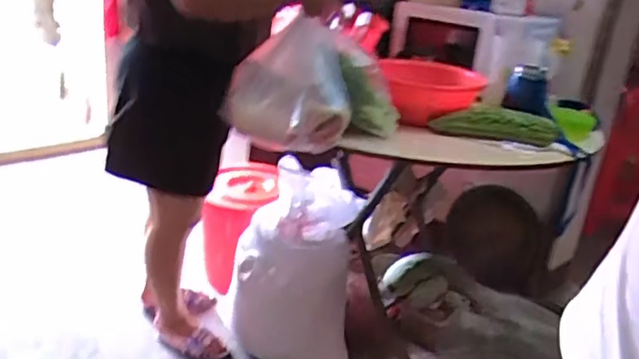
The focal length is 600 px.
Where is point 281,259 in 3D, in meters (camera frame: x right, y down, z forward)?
(-0.096, 0.205, 1.521)

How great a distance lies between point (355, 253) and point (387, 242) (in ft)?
0.387

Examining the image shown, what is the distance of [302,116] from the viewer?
121.8 cm

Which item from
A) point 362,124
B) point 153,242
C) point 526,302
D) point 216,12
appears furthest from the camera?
point 526,302

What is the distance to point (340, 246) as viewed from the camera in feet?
5.279

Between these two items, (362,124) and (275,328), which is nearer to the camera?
(362,124)

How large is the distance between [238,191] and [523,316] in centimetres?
102.0

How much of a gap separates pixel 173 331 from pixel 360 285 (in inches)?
22.83

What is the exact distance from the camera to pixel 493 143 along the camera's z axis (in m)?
1.326

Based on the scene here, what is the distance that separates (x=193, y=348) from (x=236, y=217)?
15.96 inches

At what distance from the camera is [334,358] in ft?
5.376

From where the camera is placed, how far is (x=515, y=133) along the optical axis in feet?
4.344

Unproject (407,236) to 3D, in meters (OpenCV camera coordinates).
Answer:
(0.311, 0.202, 2.102)

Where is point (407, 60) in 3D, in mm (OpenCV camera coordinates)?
(223, -302, 1527)

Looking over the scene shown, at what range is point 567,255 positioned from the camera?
2223 mm

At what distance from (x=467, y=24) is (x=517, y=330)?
3.258 ft

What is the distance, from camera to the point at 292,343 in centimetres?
159.0

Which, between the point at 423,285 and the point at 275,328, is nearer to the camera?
the point at 275,328

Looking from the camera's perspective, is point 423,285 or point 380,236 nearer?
point 423,285

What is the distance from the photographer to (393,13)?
1.635 m

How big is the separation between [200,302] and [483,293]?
37.73 inches

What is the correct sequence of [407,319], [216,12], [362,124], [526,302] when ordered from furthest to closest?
[526,302] → [407,319] → [362,124] → [216,12]

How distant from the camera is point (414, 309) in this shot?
1820 millimetres
